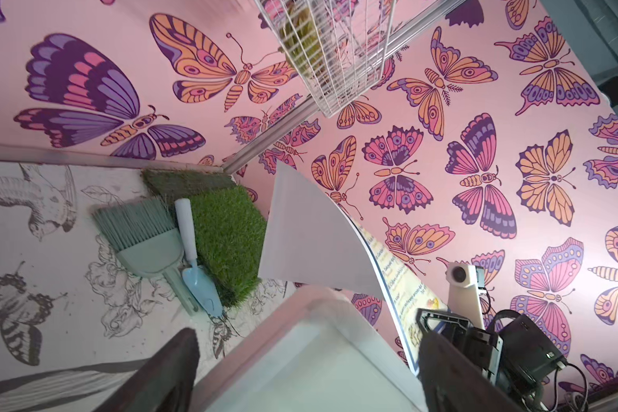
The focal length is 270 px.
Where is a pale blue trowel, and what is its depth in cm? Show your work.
Pixel: (199, 282)
Edge pixels: (174, 203), (209, 314)
Apparent span = √((209 - 174)² + (314 - 203)²) = 116 px
Real span ≈ 18.8 cm
Distance from the camera = focal length · real span / apparent span = 270 · 18.8 / 116 = 43.8 cm
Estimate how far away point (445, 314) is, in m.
0.35
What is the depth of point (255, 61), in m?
0.49
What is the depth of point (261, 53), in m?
0.48
